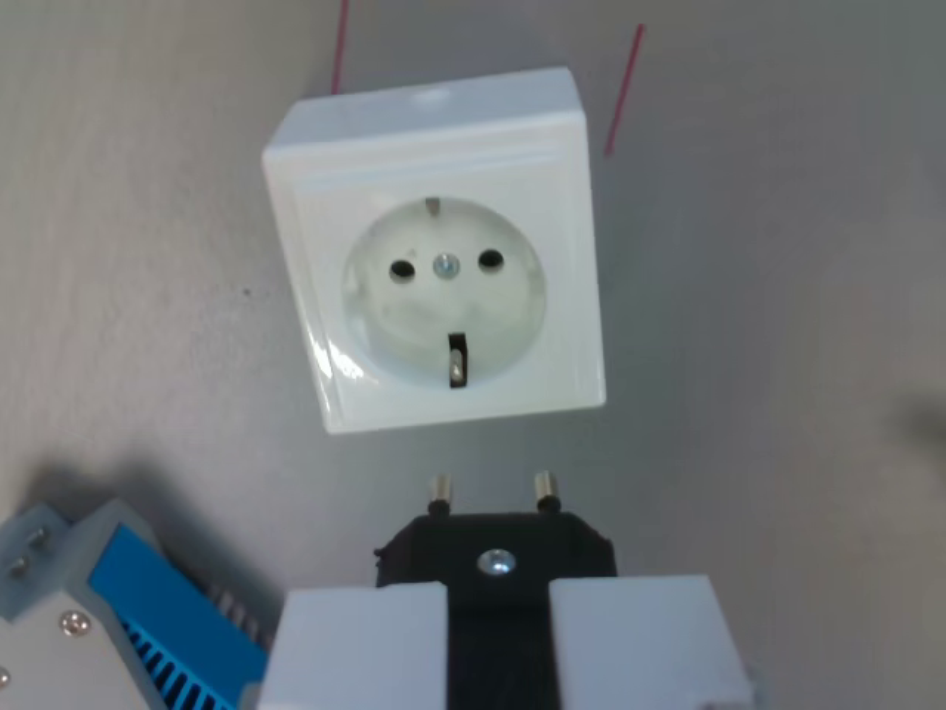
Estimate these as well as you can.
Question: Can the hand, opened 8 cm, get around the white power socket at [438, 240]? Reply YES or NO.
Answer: YES

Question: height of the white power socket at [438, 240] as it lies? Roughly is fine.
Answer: I'd say 5 cm.

